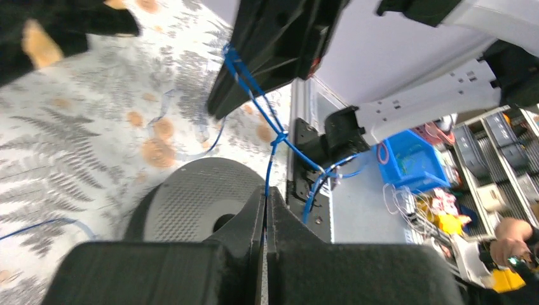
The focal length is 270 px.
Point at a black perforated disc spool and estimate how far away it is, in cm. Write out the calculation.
Position in the image: (203, 195)
Edges: (173, 172), (215, 223)
Span in pixels = sqrt((215 - 173)^2 + (223 - 172)^2) = 66 px
Real span ≈ 7.3 cm
Depth = focal length * real span / span in pixels = 270 * 7.3 / 66 = 29.9 cm
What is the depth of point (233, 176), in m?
0.35
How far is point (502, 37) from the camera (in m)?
0.30
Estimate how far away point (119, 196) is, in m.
0.31
